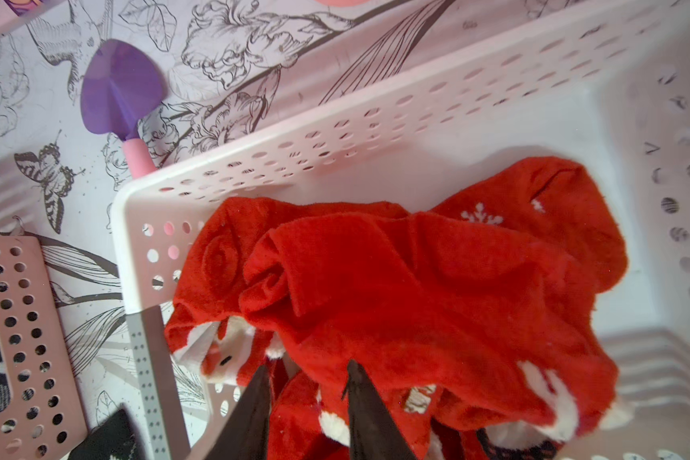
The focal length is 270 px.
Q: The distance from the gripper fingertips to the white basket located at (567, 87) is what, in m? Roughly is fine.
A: 0.21
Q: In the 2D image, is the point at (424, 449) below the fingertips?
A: yes
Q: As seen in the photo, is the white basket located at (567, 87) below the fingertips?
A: no
